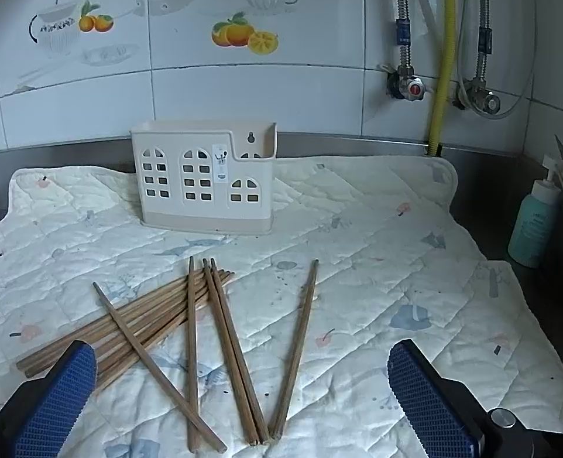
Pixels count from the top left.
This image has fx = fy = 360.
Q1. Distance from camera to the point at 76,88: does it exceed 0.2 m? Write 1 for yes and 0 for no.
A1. 1

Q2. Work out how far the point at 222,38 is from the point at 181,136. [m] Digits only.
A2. 0.184

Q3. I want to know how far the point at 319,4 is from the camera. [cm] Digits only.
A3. 46.3

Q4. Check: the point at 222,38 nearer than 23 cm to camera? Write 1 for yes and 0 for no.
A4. 0

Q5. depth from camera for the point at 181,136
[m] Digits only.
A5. 0.432

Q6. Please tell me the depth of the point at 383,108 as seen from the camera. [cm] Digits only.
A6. 53.7

